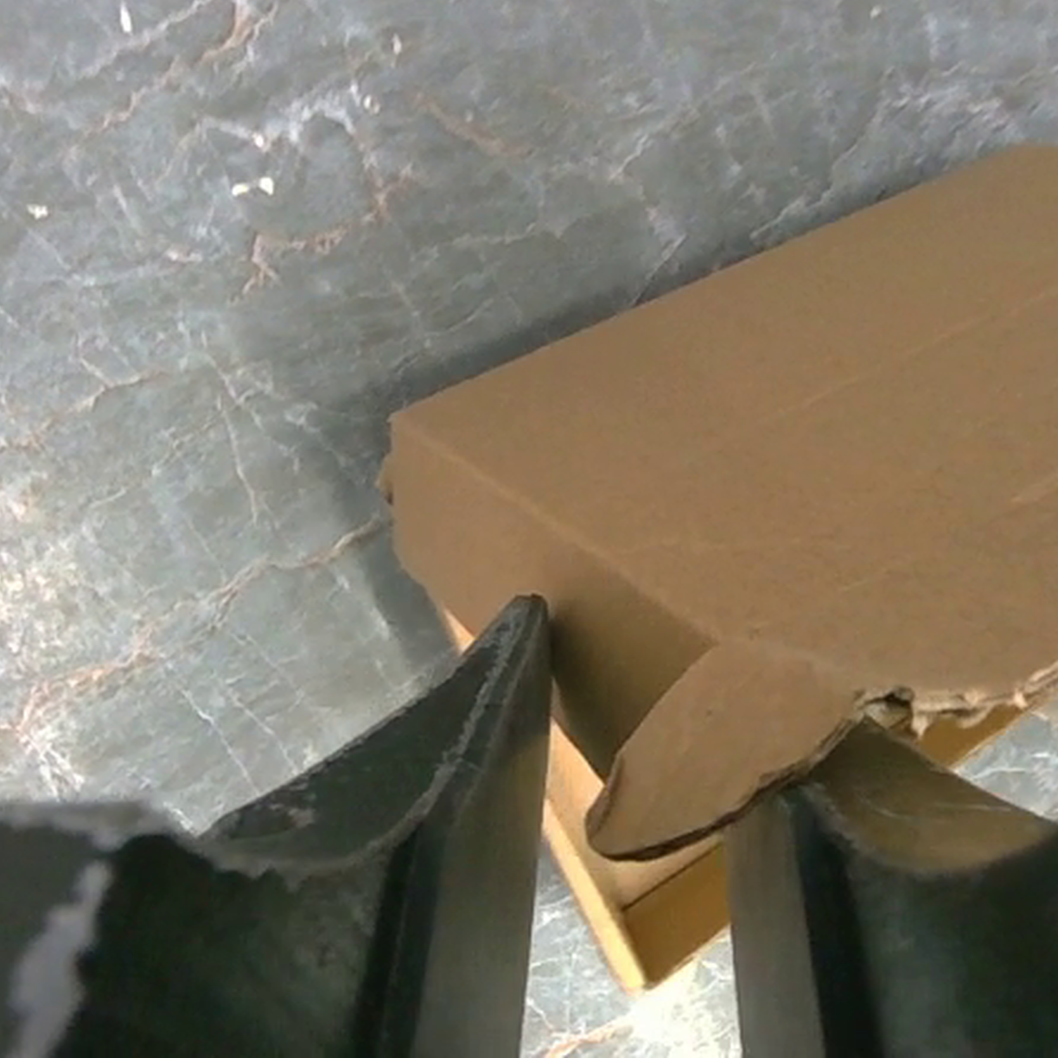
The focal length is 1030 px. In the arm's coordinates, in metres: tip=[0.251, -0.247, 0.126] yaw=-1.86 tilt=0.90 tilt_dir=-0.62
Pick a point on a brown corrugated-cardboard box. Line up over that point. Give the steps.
Brown corrugated-cardboard box: at (859, 482)
Where the gripper would land: (628, 620)
Offset right in the image ~ 0.024 m
Offset up in the image ~ 0.020 m
Image right, in the arm's axes = (cos(yaw), sin(yaw)) = (cos(-1.86), sin(-1.86)) = (-0.285, -0.958)
Image up, in the arm's axes = (-sin(yaw), cos(yaw)) = (0.958, -0.285)
Move = offset right * image right + offset up * image up = 0.024 * (-0.285, -0.958) + 0.020 * (0.958, -0.285) = (0.012, -0.029) m
Goal = tip + move = (0.251, -0.247) + (0.012, -0.029) = (0.263, -0.276) m
Distance to move = sqrt(0.012**2 + (-0.029)**2) = 0.031 m
Already lined up (within 0.02 m)? 0.031 >= 0.02, so no
